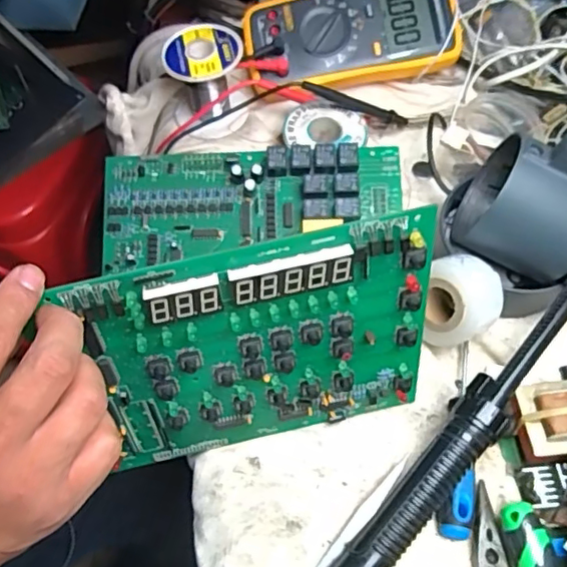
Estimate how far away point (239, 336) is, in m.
0.334
